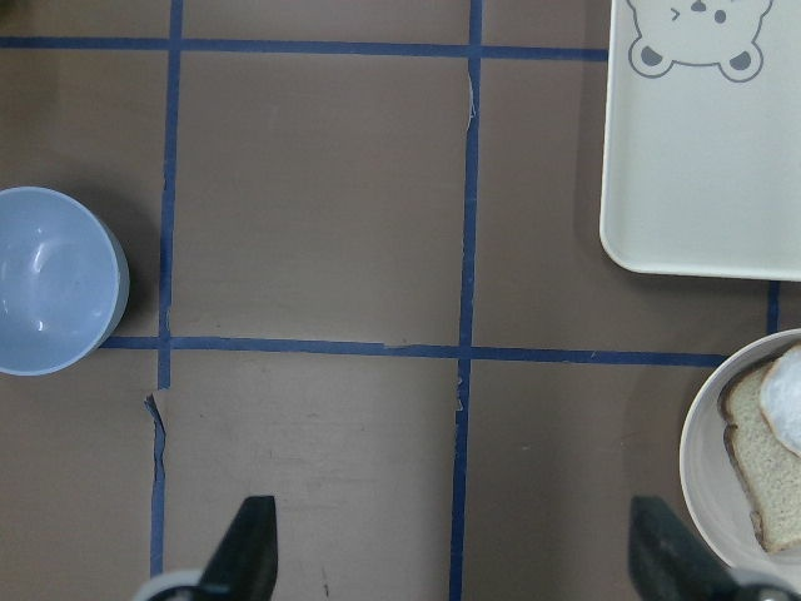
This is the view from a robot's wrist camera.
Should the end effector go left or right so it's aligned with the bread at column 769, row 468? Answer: From what I can see, right.
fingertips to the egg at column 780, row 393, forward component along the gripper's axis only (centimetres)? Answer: The egg at column 780, row 393 is 27.0 cm ahead.
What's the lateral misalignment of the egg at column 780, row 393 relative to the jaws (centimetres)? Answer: It's 27.1 cm to the right.
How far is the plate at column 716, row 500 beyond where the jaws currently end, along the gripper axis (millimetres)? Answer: Close to 278 mm.
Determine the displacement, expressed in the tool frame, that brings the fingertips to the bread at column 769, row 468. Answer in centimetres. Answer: Move the gripper 26.6 cm to the right, 9.9 cm down and 27.1 cm forward.
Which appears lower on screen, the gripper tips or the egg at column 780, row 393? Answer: In the photo, the gripper tips appear lower than the egg at column 780, row 393.
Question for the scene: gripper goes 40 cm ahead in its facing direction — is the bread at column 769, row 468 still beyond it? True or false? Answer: False.
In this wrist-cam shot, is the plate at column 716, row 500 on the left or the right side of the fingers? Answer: Right, I think.
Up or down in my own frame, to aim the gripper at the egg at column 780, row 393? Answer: For pointing at the egg at column 780, row 393, the required vertical shift in the gripper's frame is down.
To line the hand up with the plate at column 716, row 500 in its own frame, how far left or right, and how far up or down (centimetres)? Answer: Aligning the claw with the plate at column 716, row 500 in the gripper frame takes 23.1 cm to the right and 12.7 cm down.
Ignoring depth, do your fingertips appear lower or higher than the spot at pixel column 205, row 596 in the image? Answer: The fingertips are higher in the image.
